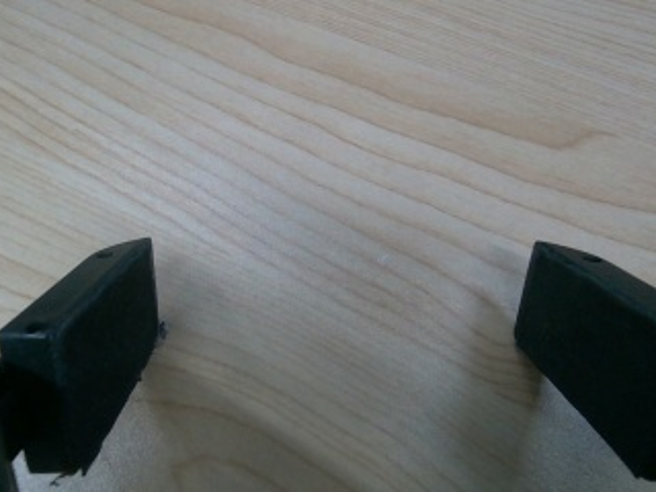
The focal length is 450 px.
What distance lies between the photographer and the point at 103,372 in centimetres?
6.6

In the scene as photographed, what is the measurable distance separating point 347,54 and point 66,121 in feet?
0.29

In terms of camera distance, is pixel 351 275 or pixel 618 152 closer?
pixel 351 275

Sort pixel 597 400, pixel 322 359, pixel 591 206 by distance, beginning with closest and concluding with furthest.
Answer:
pixel 597 400
pixel 322 359
pixel 591 206

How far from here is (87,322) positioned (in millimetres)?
61

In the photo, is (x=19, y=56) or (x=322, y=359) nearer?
(x=322, y=359)

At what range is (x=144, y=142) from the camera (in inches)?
4.86

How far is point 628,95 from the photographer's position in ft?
0.47

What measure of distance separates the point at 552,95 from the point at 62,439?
15.1cm

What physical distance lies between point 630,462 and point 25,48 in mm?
187

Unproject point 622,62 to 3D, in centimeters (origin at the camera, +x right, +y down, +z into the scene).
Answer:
(9.3, -5.8, 14.8)

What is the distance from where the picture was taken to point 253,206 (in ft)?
0.38

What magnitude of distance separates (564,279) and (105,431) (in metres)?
0.08

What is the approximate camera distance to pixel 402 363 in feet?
0.33

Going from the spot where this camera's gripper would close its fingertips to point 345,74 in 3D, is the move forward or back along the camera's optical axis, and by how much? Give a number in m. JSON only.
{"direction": "forward", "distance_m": 0.027}

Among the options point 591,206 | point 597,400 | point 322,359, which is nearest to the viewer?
point 597,400

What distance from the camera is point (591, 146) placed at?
0.432ft

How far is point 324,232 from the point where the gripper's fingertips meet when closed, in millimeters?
10

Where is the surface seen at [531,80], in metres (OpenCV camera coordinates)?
(0.063, -0.051, 0.143)

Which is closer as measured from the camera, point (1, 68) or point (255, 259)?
point (255, 259)

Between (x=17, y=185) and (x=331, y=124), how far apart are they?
0.09 metres

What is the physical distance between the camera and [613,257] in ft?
0.38

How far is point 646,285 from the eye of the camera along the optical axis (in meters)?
0.07

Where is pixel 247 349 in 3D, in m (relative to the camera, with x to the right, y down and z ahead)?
(-0.018, 0.023, 0.099)

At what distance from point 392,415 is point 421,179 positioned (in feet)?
0.20

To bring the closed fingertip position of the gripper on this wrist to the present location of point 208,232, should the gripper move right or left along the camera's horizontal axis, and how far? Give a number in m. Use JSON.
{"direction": "left", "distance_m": 0.030}

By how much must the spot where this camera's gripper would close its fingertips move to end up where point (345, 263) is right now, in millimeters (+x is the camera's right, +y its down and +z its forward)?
(4, -2, -3)
